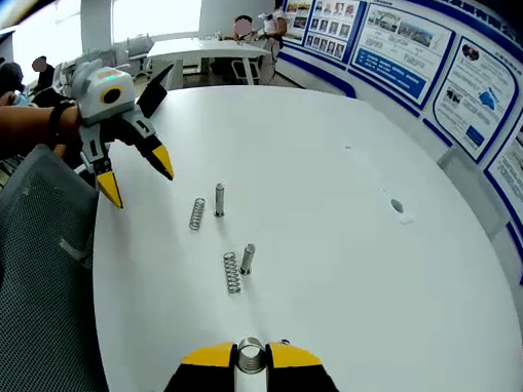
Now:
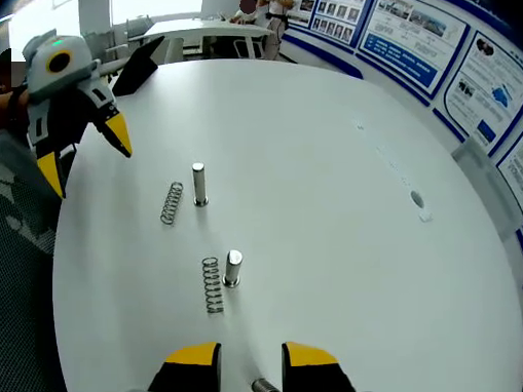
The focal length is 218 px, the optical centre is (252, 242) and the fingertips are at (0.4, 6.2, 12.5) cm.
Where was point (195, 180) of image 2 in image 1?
[217, 196]
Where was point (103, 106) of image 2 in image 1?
[148, 137]
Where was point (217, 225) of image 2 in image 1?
[234, 231]
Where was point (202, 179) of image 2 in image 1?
[222, 195]
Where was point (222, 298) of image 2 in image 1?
[240, 286]
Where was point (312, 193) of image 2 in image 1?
[306, 206]
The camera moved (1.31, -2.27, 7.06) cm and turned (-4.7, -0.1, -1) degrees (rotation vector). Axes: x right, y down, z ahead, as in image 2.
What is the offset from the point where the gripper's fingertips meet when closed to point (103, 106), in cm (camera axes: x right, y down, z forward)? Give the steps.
Match in image 1: (148, 137)
Lens distortion: too large to triangulate
Depth ≈ 14.5 cm
Right of the camera ≈ -14.8 cm
Down from the camera ≈ -13.6 cm
From the fingertips = (right, down, depth) − fingertips = (-14.8, -13.6, 14.5) − (0.4, 6.2, 12.5) = (-15.2, -19.8, 2.0) cm
Is that point where the fingertips would close? no
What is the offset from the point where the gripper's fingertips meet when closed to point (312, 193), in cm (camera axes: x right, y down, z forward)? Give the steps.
Match in image 1: (306, 206)
Lens distortion: small
With the camera's turn undone = (306, 206) rotated by (4.7, 0.1, 1) degrees = (308, 188)
Parallax in y = 188 − 193 = -5 px, too small to triangulate
Depth ≈ 28.0 cm
Right of the camera ≈ 8.1 cm
Down from the camera ≈ -6.6 cm
From the fingertips = (right, down, depth) − fingertips = (8.1, -6.6, 28.0) − (0.4, 6.2, 12.5) = (7.7, -12.8, 15.5) cm
Is that point where the fingertips would close? no
